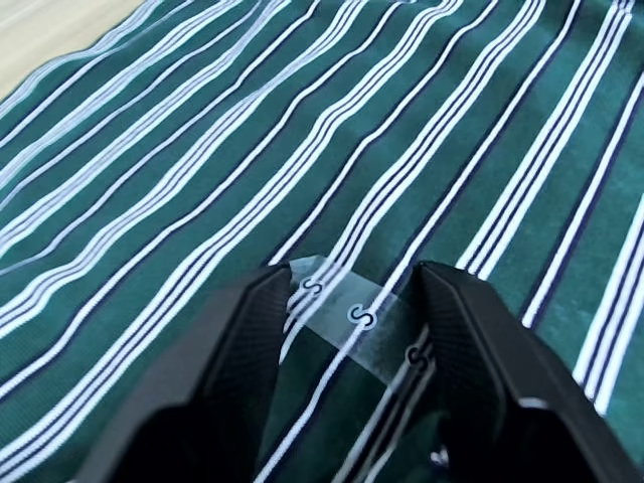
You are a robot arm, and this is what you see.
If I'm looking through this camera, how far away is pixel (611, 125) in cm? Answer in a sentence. From the viewpoint of this photo, pixel (611, 125) is 11.8 centimetres away.
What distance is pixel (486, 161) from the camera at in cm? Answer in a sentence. The depth at pixel (486, 161) is 11.6 centimetres.
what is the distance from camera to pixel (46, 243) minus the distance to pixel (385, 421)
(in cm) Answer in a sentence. How much farther pixel (46, 243) is than pixel (385, 421) from the camera: 4.1 centimetres.
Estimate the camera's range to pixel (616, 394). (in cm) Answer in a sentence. The camera sees pixel (616, 394) at a depth of 7.9 centimetres.
